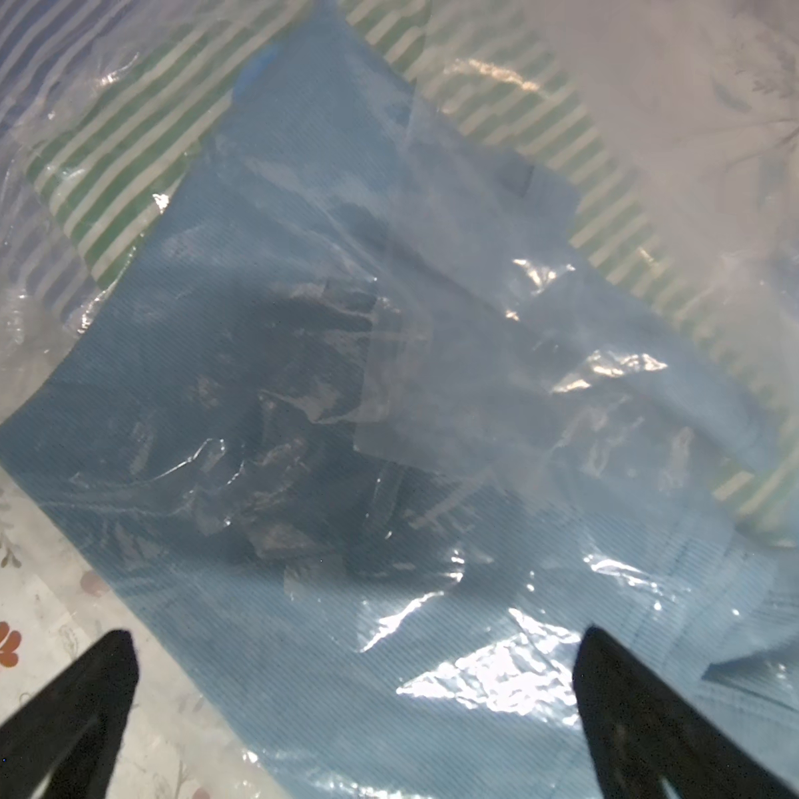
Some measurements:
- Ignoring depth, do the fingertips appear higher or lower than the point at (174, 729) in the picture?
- higher
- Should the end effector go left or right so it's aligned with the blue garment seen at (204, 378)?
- left
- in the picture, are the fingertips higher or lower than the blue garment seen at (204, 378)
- lower
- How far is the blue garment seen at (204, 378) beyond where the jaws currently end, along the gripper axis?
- 10.7 cm
